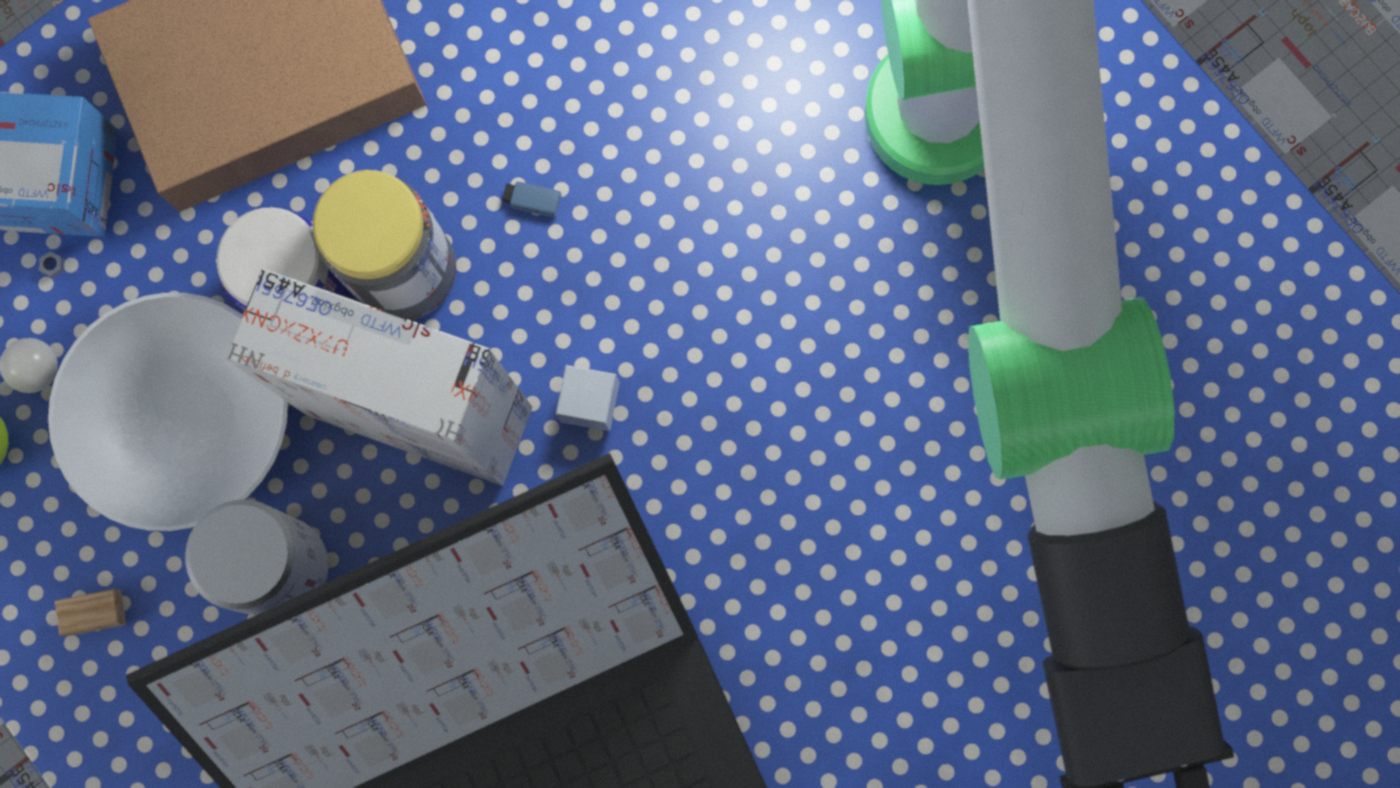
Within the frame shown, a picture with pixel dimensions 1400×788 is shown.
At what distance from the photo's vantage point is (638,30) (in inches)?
59.66

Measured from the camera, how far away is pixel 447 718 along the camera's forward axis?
54.81 inches

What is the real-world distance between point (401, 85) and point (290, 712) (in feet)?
1.489

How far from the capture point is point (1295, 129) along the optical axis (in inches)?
87.88

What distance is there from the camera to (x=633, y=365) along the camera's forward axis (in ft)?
4.830

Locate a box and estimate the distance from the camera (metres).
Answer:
(381,376), 1.250 metres

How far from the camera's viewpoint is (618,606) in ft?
4.504

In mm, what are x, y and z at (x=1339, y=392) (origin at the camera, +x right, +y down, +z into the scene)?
(458, -1, 1448)

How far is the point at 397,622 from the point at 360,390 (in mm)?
162

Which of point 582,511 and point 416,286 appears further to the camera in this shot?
point 416,286

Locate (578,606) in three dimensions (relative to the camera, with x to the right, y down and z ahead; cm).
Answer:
(-8.2, 14.3, 135.9)

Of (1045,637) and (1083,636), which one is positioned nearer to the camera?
(1083,636)

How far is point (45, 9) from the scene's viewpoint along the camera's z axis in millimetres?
2315

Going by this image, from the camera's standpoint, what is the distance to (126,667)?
1.449 meters

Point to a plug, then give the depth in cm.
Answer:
(532, 198), 148.3 cm

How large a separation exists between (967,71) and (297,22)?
0.503 m

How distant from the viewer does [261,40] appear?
57.80 inches

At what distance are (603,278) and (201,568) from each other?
0.357 metres

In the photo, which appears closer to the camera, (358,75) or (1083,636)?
(1083,636)
